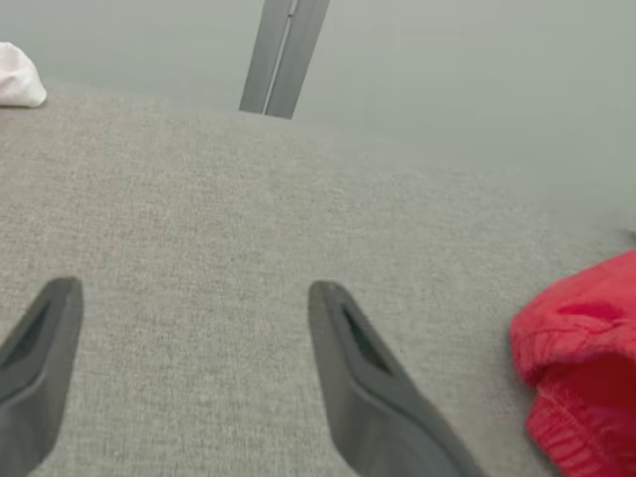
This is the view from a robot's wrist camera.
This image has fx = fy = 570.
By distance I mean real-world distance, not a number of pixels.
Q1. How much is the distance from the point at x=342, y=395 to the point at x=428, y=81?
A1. 753 millimeters

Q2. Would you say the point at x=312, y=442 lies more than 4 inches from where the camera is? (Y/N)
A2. Y

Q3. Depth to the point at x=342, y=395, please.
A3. 86 millimeters

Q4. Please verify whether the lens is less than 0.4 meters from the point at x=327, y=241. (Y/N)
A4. Y

